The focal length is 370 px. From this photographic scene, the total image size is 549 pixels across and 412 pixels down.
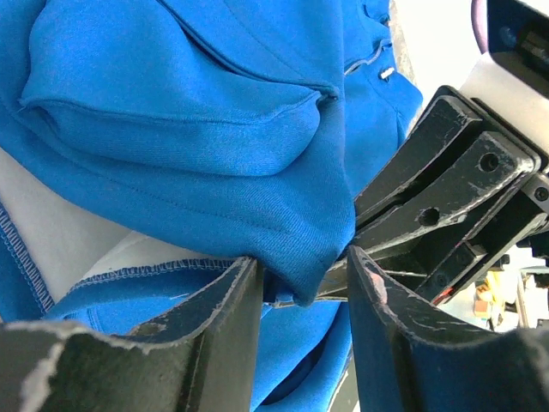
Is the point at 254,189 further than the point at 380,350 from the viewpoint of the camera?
Yes

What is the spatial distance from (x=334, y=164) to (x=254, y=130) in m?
0.042

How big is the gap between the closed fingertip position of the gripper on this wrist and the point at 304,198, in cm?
2.5

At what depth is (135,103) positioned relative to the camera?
0.160m

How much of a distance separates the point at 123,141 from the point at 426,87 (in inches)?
26.78

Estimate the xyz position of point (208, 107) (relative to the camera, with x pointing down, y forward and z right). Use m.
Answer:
(-0.040, 0.155, -0.026)

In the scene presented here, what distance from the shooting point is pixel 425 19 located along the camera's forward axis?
2.110ft

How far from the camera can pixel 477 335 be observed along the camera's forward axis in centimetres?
6.4

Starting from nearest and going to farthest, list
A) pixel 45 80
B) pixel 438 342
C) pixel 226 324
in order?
pixel 438 342 → pixel 226 324 → pixel 45 80

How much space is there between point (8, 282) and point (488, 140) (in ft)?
0.786

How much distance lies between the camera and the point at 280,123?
165 mm

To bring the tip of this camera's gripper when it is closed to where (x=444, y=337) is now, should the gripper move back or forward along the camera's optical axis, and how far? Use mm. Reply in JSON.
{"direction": "back", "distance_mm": 86}

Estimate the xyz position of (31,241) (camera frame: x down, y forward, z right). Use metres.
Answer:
(0.019, 0.211, -0.130)

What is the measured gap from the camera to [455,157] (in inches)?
6.36

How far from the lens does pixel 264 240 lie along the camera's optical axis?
0.494 ft

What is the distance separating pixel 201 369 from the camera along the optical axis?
0.203 feet

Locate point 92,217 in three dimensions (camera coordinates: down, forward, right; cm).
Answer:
(0.7, 23.5, -11.0)

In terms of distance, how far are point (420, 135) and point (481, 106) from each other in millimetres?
32

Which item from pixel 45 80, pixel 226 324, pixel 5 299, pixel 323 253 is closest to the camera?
pixel 226 324

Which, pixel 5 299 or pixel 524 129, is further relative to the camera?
pixel 5 299

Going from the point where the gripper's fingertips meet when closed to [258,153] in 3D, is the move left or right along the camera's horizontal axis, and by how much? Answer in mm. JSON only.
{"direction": "left", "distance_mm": 18}

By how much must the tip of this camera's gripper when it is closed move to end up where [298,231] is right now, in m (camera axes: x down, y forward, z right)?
(-0.009, 0.001, -0.002)

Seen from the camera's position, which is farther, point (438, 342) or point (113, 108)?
point (113, 108)

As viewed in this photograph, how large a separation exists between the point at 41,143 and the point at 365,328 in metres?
0.184

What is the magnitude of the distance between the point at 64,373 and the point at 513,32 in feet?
0.568

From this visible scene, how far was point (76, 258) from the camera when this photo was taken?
226 mm

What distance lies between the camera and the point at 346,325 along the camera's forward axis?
33.8cm
